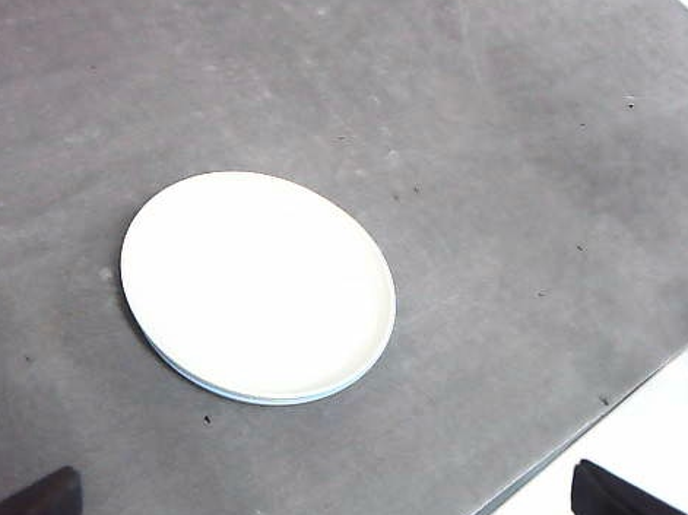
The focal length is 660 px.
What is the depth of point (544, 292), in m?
0.59
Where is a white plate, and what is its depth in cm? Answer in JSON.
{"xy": [256, 286], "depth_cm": 50.5}
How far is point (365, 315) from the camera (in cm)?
51.4
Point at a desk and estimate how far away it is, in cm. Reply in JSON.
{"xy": [507, 190], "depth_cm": 64.4}
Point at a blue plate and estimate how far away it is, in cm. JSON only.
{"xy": [215, 388], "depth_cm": 45.5}
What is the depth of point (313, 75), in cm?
66.1
